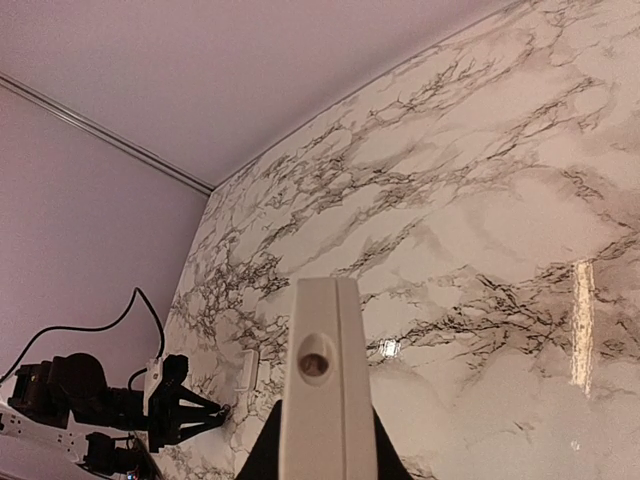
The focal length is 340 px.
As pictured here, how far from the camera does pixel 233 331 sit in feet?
1.661

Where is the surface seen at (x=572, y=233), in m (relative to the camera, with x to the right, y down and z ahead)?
(0.177, -0.003, 0.188)

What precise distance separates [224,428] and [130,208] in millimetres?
720

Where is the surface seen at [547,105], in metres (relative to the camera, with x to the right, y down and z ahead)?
(0.204, -0.114, 0.235)

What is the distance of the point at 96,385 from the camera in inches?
12.18

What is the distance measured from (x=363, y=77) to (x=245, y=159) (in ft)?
1.395

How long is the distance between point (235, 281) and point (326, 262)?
0.237m

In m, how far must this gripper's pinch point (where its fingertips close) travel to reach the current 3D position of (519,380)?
0.160

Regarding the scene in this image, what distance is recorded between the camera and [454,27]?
0.384 m

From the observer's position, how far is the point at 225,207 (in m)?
0.808

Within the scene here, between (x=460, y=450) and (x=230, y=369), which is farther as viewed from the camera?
(x=230, y=369)

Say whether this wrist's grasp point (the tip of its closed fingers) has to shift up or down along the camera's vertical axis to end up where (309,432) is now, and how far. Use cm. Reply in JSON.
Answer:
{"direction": "up", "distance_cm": 2.1}

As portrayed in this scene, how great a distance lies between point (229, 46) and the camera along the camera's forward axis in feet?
1.747

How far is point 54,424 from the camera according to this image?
31.1 centimetres

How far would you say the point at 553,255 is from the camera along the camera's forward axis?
195 mm

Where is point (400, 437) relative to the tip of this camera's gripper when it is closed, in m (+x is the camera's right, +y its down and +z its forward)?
(0.065, 0.101, 0.133)

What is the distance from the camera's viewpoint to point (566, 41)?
0.232 metres

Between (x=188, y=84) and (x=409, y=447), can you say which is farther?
(x=188, y=84)

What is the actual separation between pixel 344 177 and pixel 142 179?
0.744 meters

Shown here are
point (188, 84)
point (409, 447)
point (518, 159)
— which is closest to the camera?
point (409, 447)

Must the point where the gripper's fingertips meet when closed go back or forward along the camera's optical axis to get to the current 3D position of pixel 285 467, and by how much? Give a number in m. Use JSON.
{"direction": "back", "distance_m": 0.047}

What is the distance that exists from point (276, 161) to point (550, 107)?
1.678ft

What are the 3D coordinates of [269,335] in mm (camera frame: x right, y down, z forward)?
(-55, 125, 427)

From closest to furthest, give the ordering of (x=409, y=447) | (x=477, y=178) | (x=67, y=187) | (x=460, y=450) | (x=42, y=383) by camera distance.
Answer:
1. (x=460, y=450)
2. (x=409, y=447)
3. (x=477, y=178)
4. (x=42, y=383)
5. (x=67, y=187)

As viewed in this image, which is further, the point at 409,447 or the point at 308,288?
the point at 409,447

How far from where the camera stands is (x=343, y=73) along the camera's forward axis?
1.760 ft

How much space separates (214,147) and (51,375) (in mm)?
671
